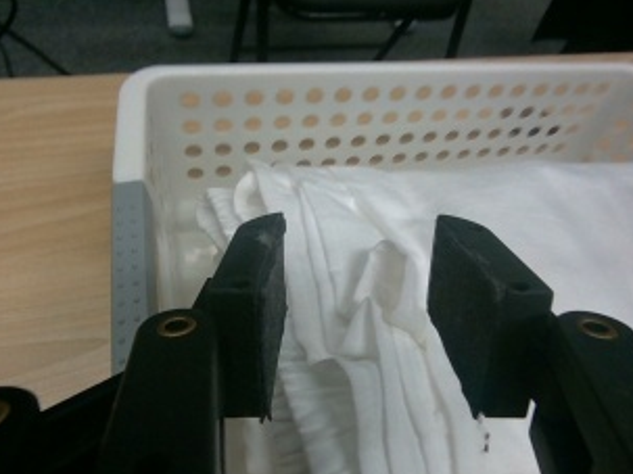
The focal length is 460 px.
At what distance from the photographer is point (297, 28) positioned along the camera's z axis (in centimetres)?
138.1

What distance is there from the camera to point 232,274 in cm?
7.7

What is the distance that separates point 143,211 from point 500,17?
6.115 ft

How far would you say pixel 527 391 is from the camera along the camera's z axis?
75 millimetres

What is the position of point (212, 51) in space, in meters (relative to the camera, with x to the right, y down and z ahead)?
(-0.317, -0.565, 1.376)

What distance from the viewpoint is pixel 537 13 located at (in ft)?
5.687

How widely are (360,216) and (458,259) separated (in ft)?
0.347

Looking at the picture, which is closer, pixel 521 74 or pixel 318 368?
pixel 318 368

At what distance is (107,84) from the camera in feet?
1.012

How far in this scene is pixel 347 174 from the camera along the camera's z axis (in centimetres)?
21.0

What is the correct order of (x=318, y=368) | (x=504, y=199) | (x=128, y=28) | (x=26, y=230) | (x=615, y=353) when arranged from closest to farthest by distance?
(x=615, y=353), (x=318, y=368), (x=504, y=199), (x=26, y=230), (x=128, y=28)

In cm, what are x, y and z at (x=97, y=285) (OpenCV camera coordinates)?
(-10.9, 2.4, 22.5)

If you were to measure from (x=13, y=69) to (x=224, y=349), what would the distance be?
1.464 meters

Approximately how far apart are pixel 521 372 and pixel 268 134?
0.191 meters

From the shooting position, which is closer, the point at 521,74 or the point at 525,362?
the point at 525,362

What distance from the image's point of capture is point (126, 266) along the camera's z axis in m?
0.143

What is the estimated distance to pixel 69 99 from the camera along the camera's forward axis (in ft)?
0.971

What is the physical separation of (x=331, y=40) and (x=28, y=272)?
1.314 meters

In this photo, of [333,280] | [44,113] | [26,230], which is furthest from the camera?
[44,113]

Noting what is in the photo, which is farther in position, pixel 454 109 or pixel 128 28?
pixel 128 28

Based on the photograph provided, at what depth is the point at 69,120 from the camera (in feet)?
0.937

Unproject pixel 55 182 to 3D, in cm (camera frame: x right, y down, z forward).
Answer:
(-14.8, -3.1, 25.6)

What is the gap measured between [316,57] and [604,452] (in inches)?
54.25
